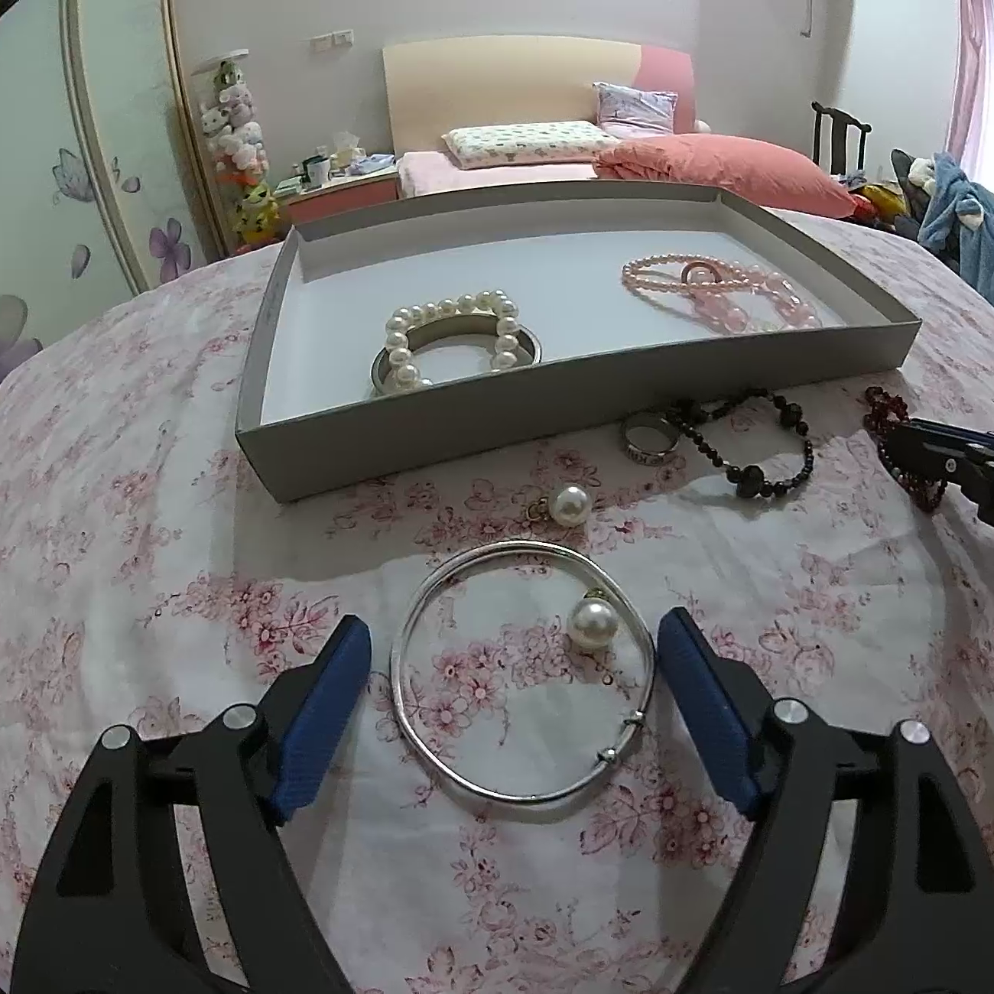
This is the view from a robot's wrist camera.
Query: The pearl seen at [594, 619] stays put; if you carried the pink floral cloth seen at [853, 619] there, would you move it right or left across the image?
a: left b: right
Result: a
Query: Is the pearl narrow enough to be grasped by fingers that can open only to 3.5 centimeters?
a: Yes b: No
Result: a
